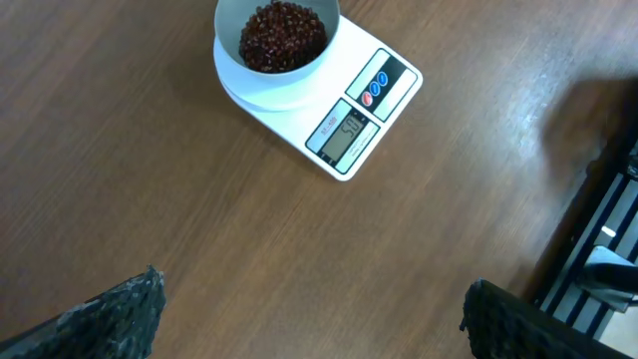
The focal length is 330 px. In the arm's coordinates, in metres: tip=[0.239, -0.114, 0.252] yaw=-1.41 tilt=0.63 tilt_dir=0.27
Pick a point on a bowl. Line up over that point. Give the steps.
Bowl: pixel (237, 16)
Where the gripper would land: (338, 251)
Offset right in the image ≈ -0.102 m
Offset up in the image ≈ 0.243 m
Image right, in the arm's axes = (cos(yaw), sin(yaw)) = (cos(-1.41), sin(-1.41)) = (0.160, -0.987)
Image up, in the arm's axes = (-sin(yaw), cos(yaw)) = (0.987, 0.160)
Move = offset right × image right + offset up × image up = -0.102 × (0.160, -0.987) + 0.243 × (0.987, 0.160) = (0.224, 0.140) m
Goal = tip + move = (0.239, -0.114) + (0.224, 0.140) = (0.463, 0.026) m
Length of the move = √(0.224² + 0.140²) = 0.264 m
Lined up before the move (within 0.02 m)? 0.264 ≥ 0.02, so no
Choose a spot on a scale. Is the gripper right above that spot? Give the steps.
Scale: pixel (331, 111)
Where the gripper would land: (338, 251)
Offset right in the image ≈ -0.006 m
Offset up in the image ≈ 0.151 m
Image right, in the arm's axes = (cos(yaw), sin(yaw)) = (cos(-1.41), sin(-1.41)) = (0.160, -0.987)
Image up, in the arm's axes = (-sin(yaw), cos(yaw)) = (0.987, 0.160)
Move = offset right × image right + offset up × image up = -0.006 × (0.160, -0.987) + 0.151 × (0.987, 0.160) = (0.148, 0.030) m
Goal = tip + move = (0.239, -0.114) + (0.148, 0.030) = (0.387, -0.084) m
Length of the move = √(0.148² + 0.030²) = 0.151 m
Lined up (within 0.02 m)? 0.151 ≥ 0.02, so no
